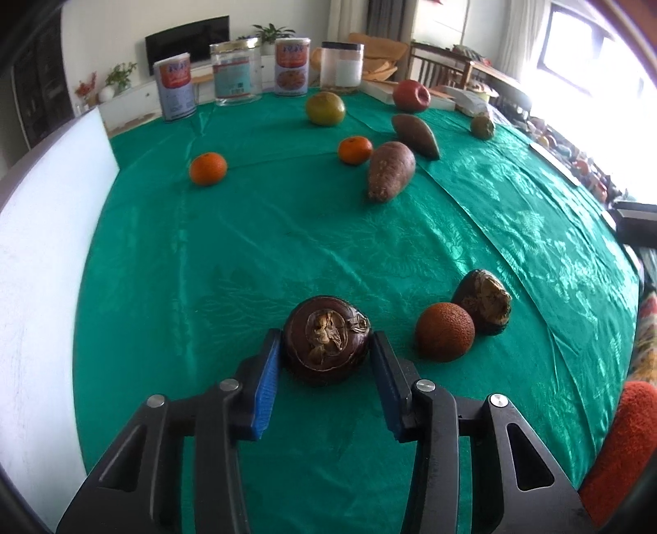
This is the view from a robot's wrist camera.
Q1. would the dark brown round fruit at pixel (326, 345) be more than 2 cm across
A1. yes

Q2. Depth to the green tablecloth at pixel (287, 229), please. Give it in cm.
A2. about 17.7 cm

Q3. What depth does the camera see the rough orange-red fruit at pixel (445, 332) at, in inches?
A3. about 4.4 in

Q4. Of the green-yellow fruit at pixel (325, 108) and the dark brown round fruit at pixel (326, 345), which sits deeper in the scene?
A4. the green-yellow fruit

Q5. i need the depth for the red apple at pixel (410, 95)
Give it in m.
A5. about 0.343 m

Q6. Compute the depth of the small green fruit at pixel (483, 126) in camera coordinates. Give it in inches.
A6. about 13.2 in

